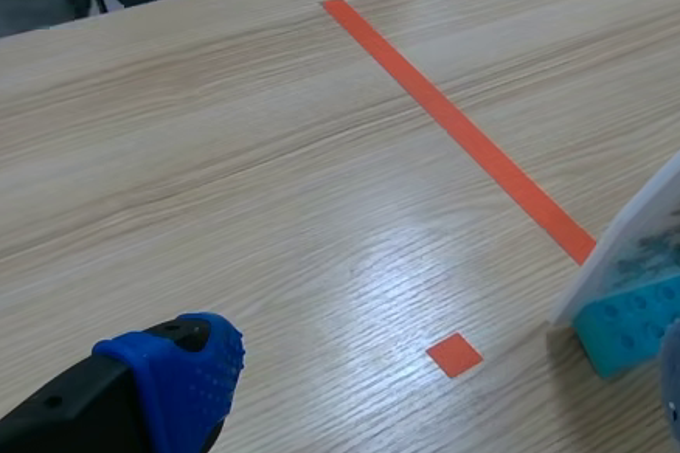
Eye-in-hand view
<question>Give your best guess for how wide the tape square is. Answer in centimeters.</question>
<answer>1.9cm</answer>
